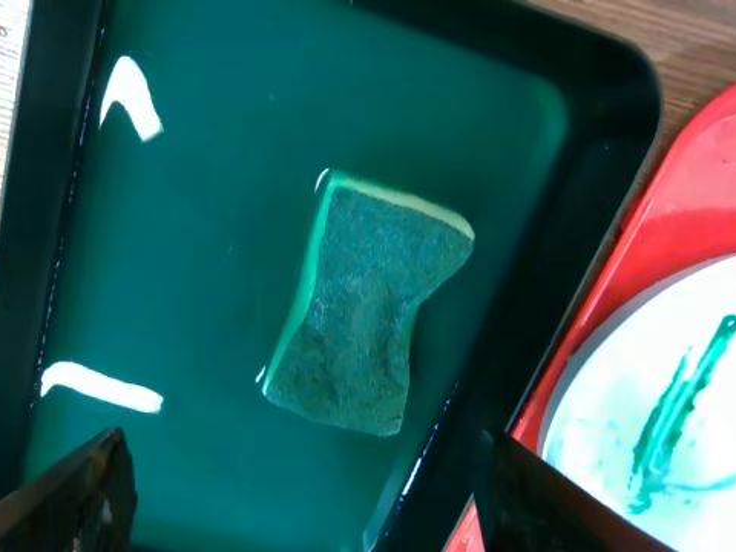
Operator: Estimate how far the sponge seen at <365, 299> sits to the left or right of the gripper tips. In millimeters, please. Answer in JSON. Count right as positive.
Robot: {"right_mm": 22}
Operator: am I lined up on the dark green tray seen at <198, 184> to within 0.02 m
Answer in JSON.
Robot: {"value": false}
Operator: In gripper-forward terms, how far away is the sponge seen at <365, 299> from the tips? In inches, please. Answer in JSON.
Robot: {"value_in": 3.3}
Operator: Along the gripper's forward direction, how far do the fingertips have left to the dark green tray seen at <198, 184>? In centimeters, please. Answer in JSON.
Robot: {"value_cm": 11.6}
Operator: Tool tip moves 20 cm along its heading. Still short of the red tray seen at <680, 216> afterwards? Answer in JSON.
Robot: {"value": false}
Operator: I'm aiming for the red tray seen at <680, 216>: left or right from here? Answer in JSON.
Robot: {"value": "right"}
